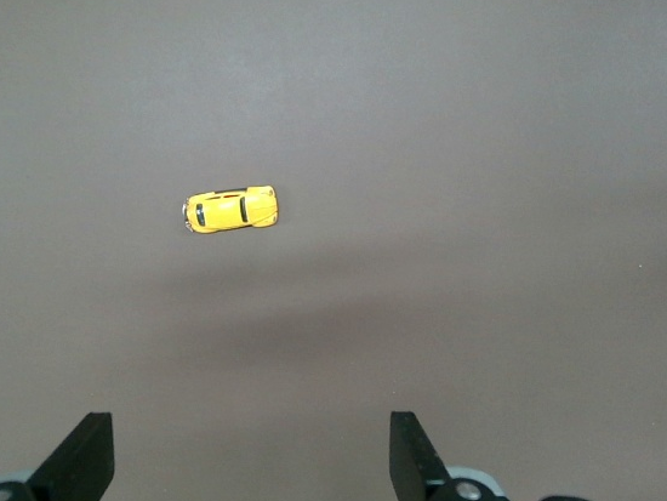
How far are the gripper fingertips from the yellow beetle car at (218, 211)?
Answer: Something like 388 mm.
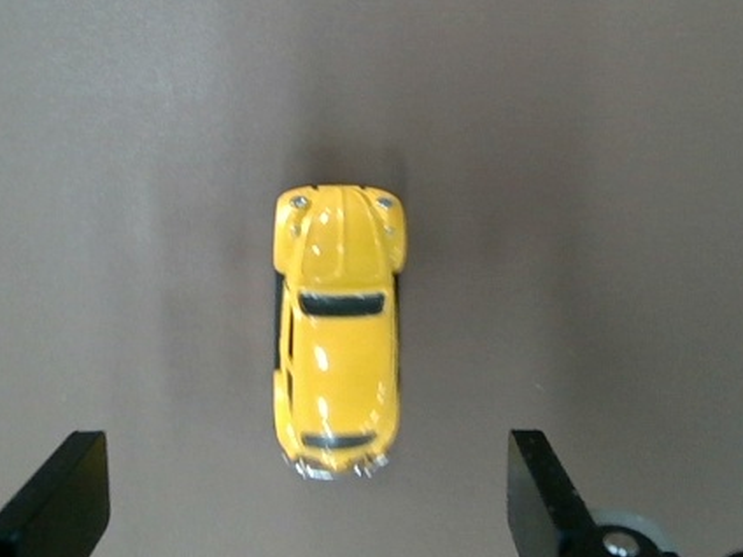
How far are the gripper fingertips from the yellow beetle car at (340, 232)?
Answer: Something like 83 mm.
